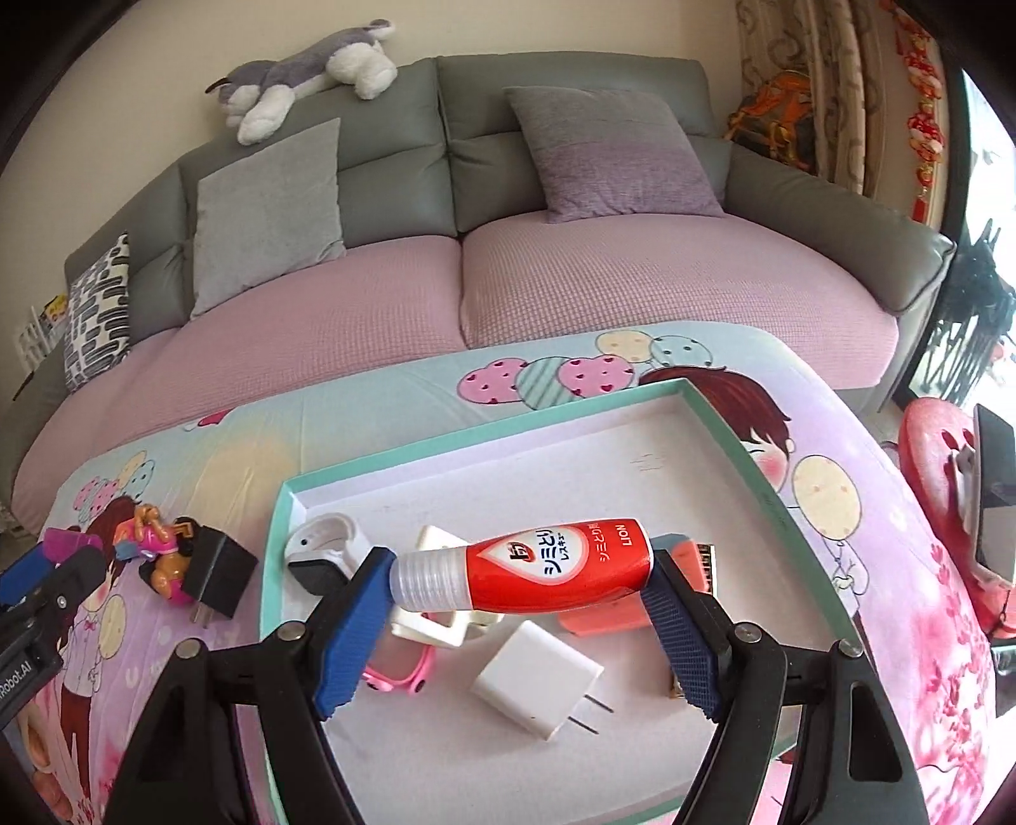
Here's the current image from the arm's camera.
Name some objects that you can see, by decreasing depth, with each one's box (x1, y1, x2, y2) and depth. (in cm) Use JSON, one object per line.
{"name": "gray pillow", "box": [505, 86, 723, 223], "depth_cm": 59.6}
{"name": "gray pillow", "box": [190, 119, 345, 319], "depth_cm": 57.9}
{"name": "black power adapter", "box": [182, 525, 257, 619], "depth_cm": 19.0}
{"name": "pink wristband", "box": [362, 645, 435, 693], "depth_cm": 15.7}
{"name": "white power adapter", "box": [472, 620, 613, 740], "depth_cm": 14.2}

